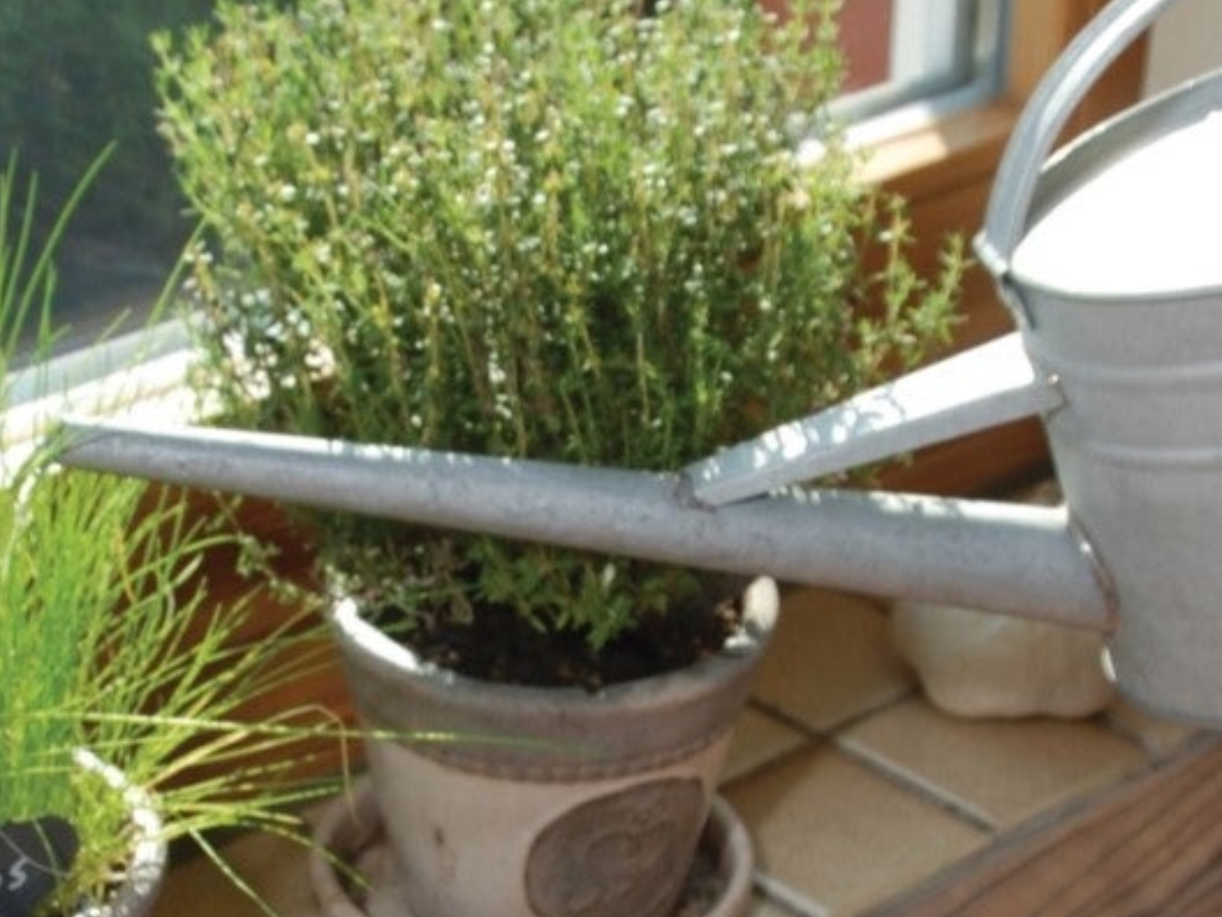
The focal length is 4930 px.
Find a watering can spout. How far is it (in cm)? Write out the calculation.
Location: (644, 515)
Endpoints: (56, 448), (1102, 577)
Size in the image = √((1102 − 56)² + (577 − 448)²) = 1054 px
Physical size ≈ 25.6 cm
Distance = focal length × physical size ÷ size in the image = 4930 × 25.6 ÷ 1054 = 119.7 cm
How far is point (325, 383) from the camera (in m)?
1.373
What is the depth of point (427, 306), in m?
1.322
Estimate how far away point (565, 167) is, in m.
1.330
